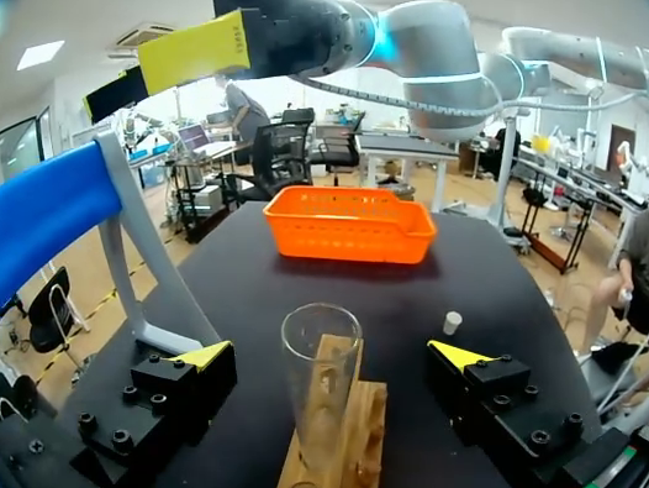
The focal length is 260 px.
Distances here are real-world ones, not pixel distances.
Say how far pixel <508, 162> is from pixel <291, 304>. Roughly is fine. 2370mm
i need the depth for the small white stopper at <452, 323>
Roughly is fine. 293mm
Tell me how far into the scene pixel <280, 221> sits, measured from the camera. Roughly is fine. 430mm
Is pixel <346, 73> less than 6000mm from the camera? yes
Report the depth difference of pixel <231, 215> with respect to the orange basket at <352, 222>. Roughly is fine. 246mm
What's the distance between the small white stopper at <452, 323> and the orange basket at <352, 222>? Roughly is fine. 211mm
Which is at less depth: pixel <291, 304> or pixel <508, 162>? pixel <291, 304>
